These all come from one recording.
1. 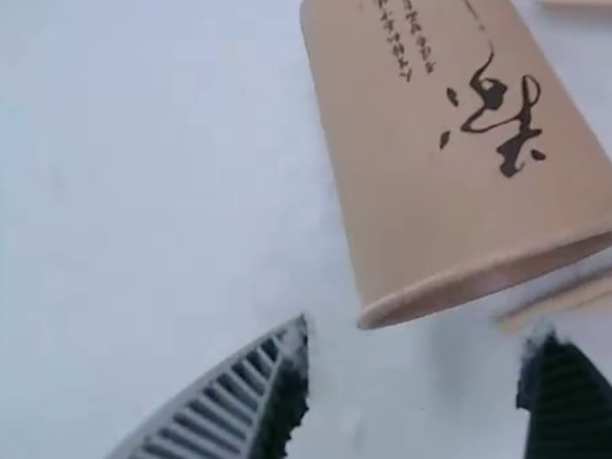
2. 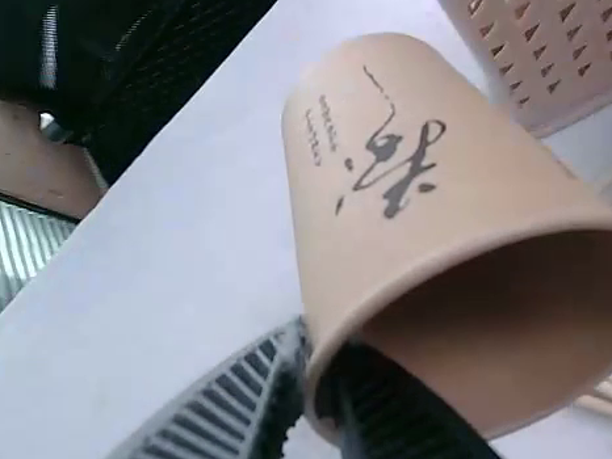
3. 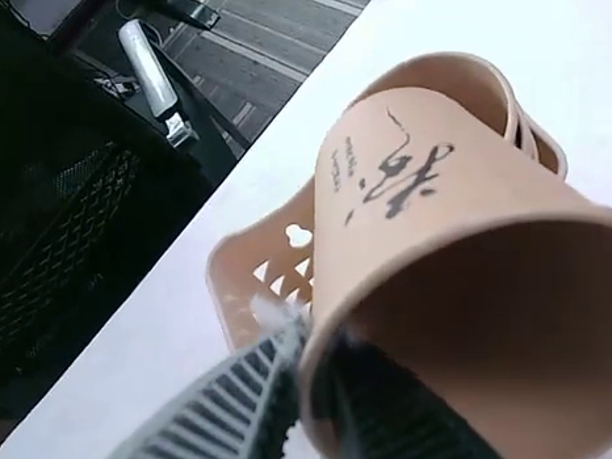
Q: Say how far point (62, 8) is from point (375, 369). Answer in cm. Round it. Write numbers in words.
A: one hundred ninety-nine centimetres
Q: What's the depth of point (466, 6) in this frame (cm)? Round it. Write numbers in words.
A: forty-two centimetres
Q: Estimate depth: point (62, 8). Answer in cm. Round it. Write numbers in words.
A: one hundred eighty-three centimetres
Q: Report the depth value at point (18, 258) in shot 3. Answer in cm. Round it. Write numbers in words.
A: sixty-eight centimetres
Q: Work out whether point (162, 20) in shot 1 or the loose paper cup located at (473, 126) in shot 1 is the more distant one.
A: point (162, 20) in shot 1
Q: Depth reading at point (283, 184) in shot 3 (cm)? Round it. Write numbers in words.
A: forty-four centimetres
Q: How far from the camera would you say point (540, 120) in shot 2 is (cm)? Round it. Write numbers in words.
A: twenty-nine centimetres
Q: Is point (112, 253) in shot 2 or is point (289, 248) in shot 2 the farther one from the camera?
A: point (112, 253) in shot 2
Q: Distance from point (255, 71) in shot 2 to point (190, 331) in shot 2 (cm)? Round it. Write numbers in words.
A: eighteen centimetres
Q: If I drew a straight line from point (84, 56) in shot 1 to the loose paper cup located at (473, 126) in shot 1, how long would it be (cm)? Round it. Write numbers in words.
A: twenty centimetres
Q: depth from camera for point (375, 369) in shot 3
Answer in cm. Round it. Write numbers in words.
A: twelve centimetres
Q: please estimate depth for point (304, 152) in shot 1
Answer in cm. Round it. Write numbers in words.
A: twenty centimetres
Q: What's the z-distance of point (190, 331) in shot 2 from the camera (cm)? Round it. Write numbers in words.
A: thirty-eight centimetres
